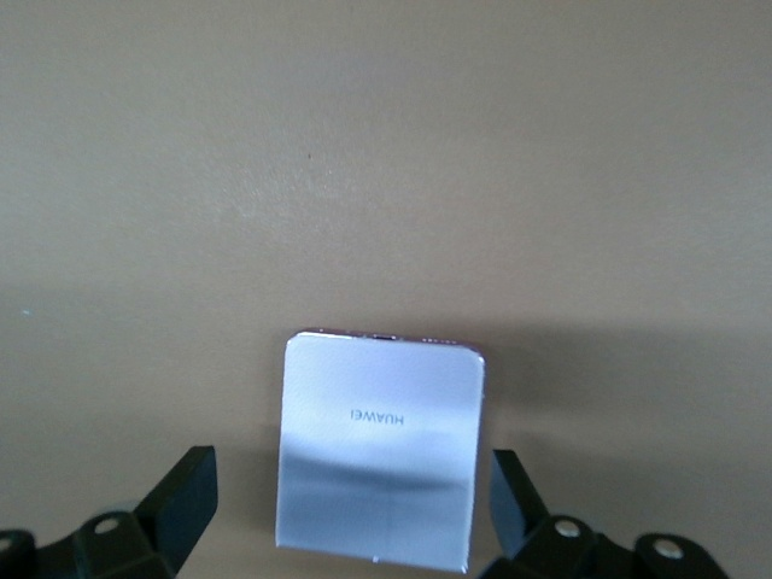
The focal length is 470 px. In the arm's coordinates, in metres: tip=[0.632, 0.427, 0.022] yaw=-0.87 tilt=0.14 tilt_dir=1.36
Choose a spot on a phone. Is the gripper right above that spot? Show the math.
Phone: pixel (381, 409)
Spot straight below the gripper: (362, 451)
Offset right in the picture ~ 0.008 m
Offset up in the picture ~ 0.016 m
Picture right, in the arm's axes = (cos(yaw), sin(yaw)) = (cos(-0.87), sin(-0.87)) = (0.645, -0.764)
Picture up, in the arm's axes = (-sin(yaw), cos(yaw)) = (0.764, 0.645)
Move = offset right * picture right + offset up * picture up = 0.008 * (0.645, -0.764) + 0.016 * (0.764, 0.645) = (0.017, 0.004) m
New position = tip + move = (0.632, 0.427) + (0.017, 0.004) = (0.649, 0.431) m
Distance to move = sqrt(0.017**2 + 0.004**2) = 0.017 m
Lined up (within 0.02 m)? 0.017 < 0.02, so yes
